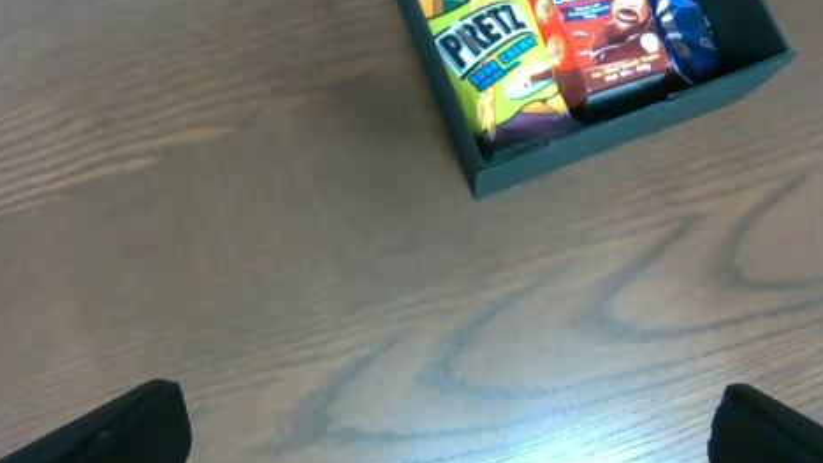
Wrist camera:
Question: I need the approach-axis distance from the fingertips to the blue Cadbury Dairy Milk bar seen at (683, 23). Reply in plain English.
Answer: In the pointing direction, the distance still to close between the jaws and the blue Cadbury Dairy Milk bar seen at (683, 23) is 0.326m.

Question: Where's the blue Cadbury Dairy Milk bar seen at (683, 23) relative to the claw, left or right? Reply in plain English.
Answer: The blue Cadbury Dairy Milk bar seen at (683, 23) lies to the gripper's right.

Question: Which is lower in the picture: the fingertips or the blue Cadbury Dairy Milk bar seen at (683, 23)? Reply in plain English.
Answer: The fingertips are lower in the picture.

